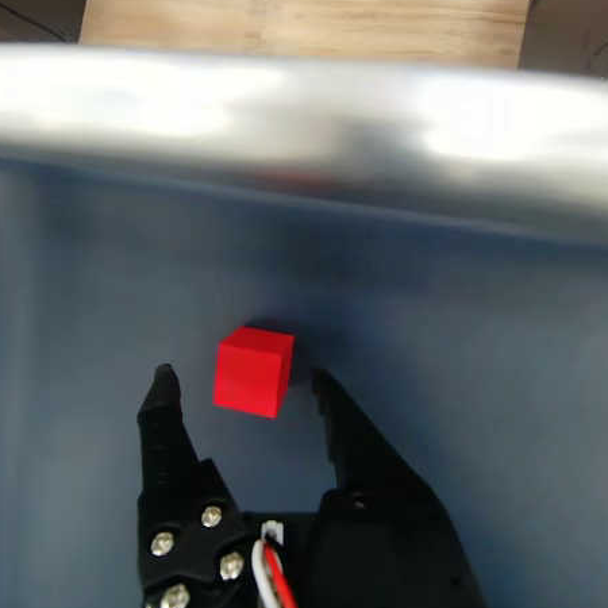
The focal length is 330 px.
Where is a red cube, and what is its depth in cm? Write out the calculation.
Location: (251, 377)
Opposite edges: (245, 410), (259, 329)
Size in the image = sqrt((259 - 245)**2 + (410 - 329)**2) = 82 px
Real size ~ 3.3 cm
Depth = focal length * real size / size in the image = 330 * 3.3 / 82 = 13.3 cm
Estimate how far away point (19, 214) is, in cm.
17.7
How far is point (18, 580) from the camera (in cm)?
20.4
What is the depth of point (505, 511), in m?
0.140
